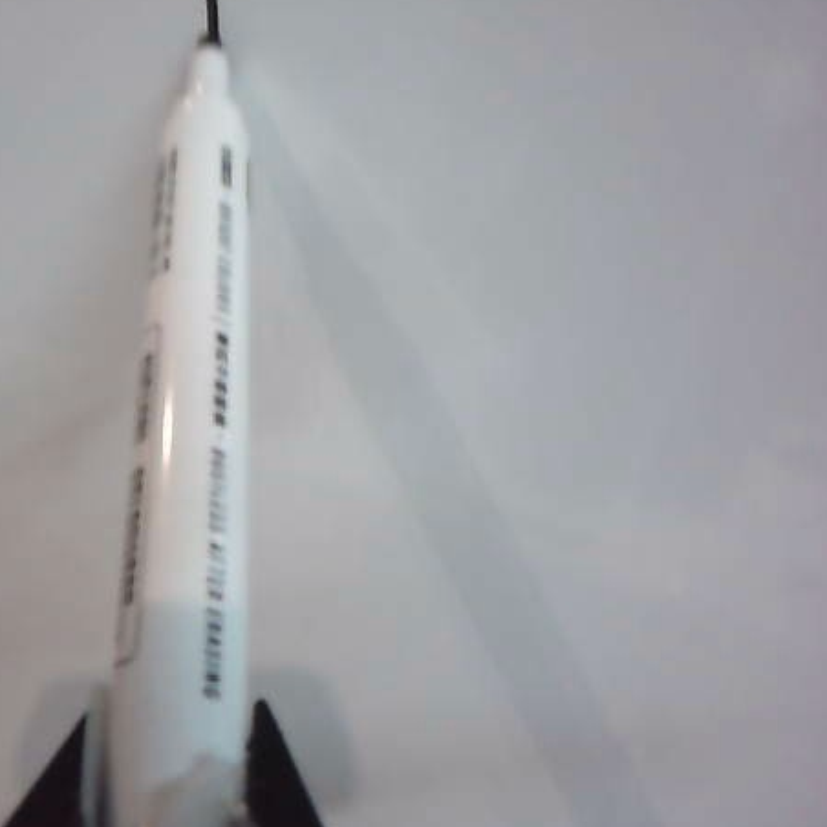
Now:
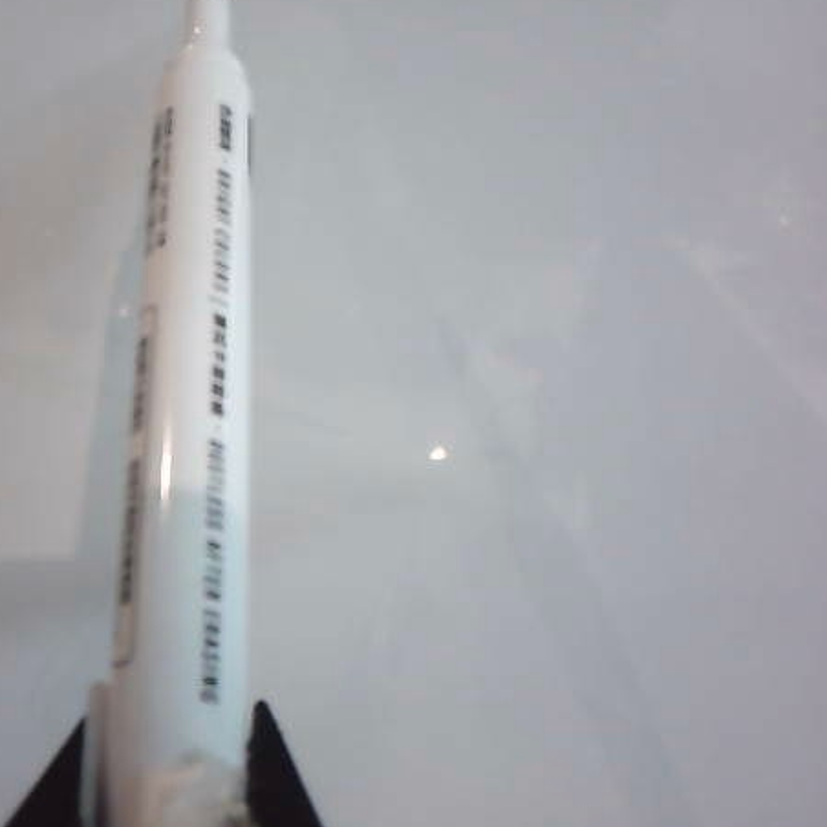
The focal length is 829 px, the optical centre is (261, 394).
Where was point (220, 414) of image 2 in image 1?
moved
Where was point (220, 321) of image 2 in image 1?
moved
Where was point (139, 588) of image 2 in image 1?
moved
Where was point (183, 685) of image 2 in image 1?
moved
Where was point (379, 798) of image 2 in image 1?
out of view
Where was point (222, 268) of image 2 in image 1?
moved
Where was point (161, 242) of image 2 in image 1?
moved
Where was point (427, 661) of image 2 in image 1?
out of view
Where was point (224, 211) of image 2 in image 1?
moved
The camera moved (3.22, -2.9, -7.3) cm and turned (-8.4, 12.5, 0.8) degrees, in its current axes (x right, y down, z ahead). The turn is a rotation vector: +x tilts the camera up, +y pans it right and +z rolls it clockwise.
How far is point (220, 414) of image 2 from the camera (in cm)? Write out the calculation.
Same point in image 1: it moved, so can't triangulate
Estimated depth ≈ 10.2 cm
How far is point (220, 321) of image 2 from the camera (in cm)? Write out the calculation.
Same point in image 1: it moved, so can't triangulate
Estimated depth ≈ 10.7 cm
